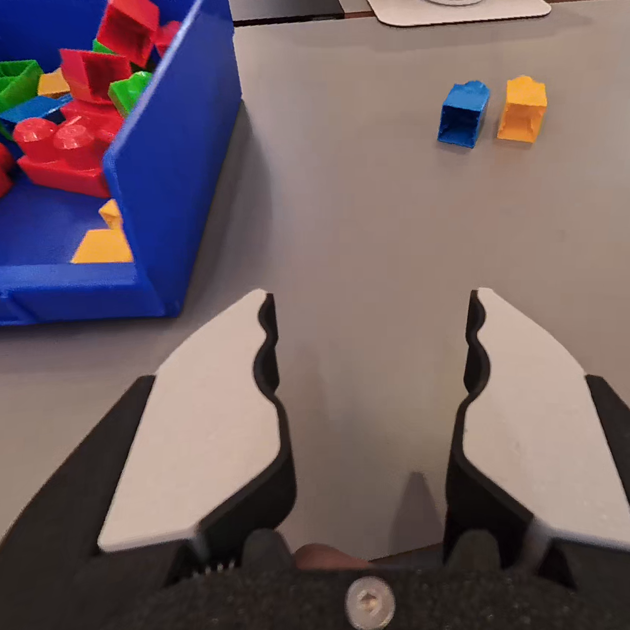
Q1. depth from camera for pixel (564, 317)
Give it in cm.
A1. The z-distance from the camera to pixel (564, 317) is 21 centimeters.

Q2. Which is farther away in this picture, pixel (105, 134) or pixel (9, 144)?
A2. Of pixel (105, 134) and pixel (9, 144), the more distant from the viewpoint is pixel (9, 144).

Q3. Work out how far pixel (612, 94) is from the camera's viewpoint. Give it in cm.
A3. The camera is separated from pixel (612, 94) by 35 centimeters.

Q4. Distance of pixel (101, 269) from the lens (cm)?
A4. Pixel (101, 269) is at a depth of 21 centimeters.

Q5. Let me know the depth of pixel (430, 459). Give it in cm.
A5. The distance between the lens and pixel (430, 459) is 18 centimeters.

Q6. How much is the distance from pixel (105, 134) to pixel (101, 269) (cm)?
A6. The Euclidean distance from pixel (105, 134) to pixel (101, 269) measures 17 centimeters.

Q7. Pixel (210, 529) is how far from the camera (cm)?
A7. The range from the camera to pixel (210, 529) is 6 centimeters.

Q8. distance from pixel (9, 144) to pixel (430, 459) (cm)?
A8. The distance separating pixel (9, 144) and pixel (430, 459) is roughly 41 centimeters.

